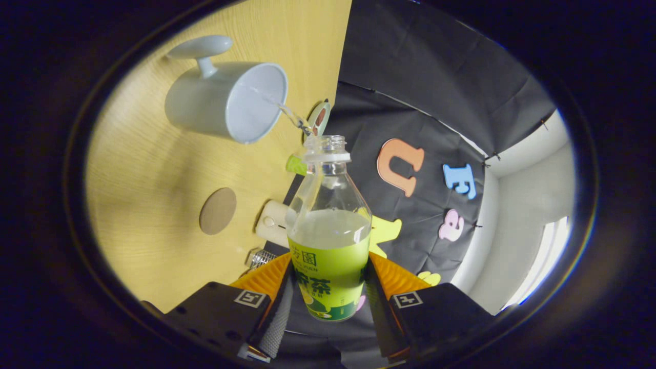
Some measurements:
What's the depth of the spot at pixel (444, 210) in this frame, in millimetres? 890
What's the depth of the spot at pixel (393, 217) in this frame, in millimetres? 842
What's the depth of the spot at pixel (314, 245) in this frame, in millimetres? 98
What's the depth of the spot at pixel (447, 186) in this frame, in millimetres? 904
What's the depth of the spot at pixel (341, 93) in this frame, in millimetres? 833
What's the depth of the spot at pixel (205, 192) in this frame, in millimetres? 236
